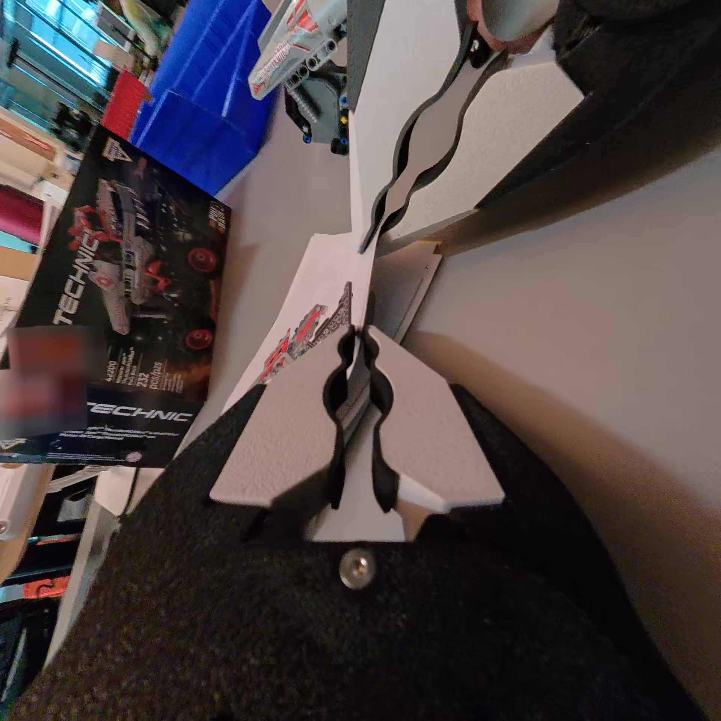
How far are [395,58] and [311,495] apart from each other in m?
0.128

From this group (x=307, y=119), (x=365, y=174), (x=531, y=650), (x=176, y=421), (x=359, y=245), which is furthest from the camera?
(x=176, y=421)

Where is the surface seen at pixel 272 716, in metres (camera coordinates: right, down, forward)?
(-0.011, 0.043, 0.037)

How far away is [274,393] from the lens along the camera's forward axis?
0.305 ft

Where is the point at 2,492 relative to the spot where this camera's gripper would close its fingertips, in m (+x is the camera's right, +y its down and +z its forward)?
(-0.334, 0.138, 0.130)

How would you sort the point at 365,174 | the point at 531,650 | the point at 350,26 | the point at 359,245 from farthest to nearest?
the point at 359,245, the point at 365,174, the point at 350,26, the point at 531,650

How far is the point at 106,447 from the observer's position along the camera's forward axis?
10.81 inches

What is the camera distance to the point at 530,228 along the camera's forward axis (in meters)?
0.136

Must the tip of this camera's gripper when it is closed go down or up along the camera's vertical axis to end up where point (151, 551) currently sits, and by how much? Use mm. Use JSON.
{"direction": "down", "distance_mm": 49}

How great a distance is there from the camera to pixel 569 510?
0.205 feet

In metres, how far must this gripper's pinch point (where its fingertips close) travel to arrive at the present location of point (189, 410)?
0.233

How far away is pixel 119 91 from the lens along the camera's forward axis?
1.553 m

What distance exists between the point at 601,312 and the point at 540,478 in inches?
3.05

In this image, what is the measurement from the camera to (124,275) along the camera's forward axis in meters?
0.277

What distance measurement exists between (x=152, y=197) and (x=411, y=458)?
0.388 m

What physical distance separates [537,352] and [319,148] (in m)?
0.277

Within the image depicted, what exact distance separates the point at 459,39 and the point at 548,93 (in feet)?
0.097

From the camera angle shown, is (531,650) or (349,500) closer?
(531,650)

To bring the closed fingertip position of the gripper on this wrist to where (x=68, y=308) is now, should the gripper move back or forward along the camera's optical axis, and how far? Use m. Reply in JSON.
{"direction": "forward", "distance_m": 0.087}

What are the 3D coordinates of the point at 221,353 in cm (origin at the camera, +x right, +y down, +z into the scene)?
(-14.2, -0.7, 31.0)

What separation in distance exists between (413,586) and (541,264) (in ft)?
0.430

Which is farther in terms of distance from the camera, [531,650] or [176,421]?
[176,421]

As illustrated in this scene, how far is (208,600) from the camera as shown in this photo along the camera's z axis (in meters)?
0.046

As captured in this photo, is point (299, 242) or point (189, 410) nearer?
point (299, 242)

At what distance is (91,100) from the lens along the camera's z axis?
4623 millimetres

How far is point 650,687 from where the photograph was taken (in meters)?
0.041

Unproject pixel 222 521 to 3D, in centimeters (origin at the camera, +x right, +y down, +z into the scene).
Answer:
(-2.7, 3.2, 6.0)
